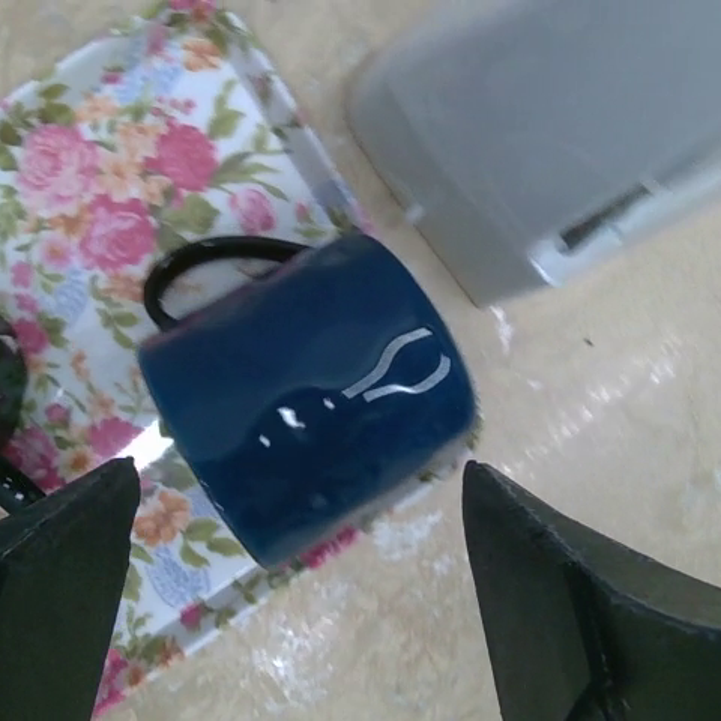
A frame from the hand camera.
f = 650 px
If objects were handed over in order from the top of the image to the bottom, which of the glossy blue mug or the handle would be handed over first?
the handle
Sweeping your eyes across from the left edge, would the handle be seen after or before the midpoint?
before
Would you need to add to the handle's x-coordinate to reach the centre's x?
yes
